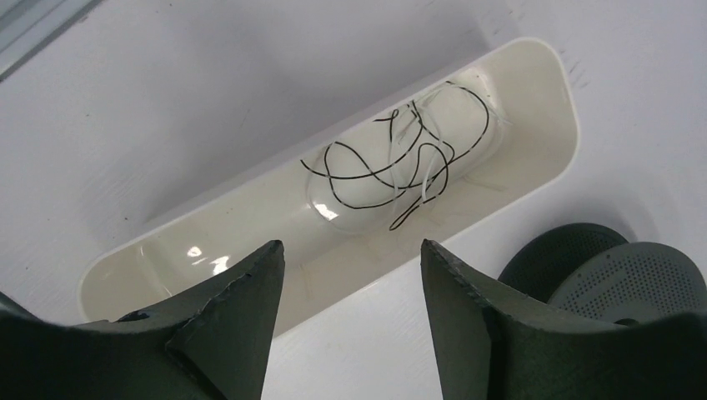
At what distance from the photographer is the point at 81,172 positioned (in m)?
0.267

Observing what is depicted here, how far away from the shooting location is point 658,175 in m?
0.381

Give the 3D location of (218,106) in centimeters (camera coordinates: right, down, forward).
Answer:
(-10.5, -8.1, 27.8)

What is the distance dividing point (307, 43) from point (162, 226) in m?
0.174

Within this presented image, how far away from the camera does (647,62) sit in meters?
0.352

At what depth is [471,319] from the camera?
84 mm

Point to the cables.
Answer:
(393,162)

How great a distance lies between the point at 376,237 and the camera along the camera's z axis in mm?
311

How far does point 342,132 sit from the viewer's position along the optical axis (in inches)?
11.62

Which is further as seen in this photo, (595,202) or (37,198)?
(595,202)

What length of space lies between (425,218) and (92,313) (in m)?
0.235

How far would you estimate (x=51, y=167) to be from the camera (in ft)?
0.861

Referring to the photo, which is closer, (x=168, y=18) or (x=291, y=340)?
(x=168, y=18)

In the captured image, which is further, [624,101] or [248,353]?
[624,101]

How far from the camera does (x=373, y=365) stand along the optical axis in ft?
1.150

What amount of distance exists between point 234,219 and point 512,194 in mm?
218

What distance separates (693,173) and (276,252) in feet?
1.592

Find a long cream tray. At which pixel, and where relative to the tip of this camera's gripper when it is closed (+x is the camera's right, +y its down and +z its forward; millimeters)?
[550, 108], offset (147, -94, 112)

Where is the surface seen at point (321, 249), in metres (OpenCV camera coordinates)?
(-0.029, 0.034, 0.315)
